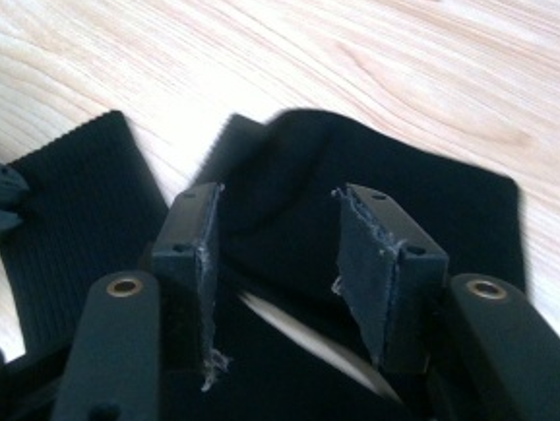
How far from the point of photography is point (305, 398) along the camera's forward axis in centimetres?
14.8

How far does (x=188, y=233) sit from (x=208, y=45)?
0.571 ft

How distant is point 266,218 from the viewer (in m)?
0.174

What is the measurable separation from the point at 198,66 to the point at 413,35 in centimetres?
11.3

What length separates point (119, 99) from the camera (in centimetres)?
20.8

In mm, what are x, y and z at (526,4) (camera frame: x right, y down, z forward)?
(130, -109, 234)

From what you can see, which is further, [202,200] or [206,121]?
[206,121]

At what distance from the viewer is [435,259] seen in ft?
0.249

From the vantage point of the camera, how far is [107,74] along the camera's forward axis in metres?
0.216

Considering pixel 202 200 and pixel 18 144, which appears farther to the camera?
pixel 18 144

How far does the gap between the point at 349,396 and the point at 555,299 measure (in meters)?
0.086

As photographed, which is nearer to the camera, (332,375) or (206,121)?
(332,375)

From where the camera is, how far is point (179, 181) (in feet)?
0.617

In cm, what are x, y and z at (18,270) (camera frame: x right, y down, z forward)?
(-10.9, 2.5, 16.6)

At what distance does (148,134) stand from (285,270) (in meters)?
0.096

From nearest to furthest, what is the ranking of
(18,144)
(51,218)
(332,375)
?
(332,375) → (51,218) → (18,144)

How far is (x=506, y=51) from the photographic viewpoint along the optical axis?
22.0cm

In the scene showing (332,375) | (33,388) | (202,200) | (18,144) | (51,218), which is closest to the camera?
(33,388)

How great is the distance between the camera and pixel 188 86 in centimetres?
21.2

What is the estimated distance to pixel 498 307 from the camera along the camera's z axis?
0.223 feet

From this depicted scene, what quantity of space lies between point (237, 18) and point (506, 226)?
0.559 ft

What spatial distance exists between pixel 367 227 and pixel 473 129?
135 millimetres

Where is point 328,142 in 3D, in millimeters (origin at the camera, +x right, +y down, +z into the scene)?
(21, -30, 190)
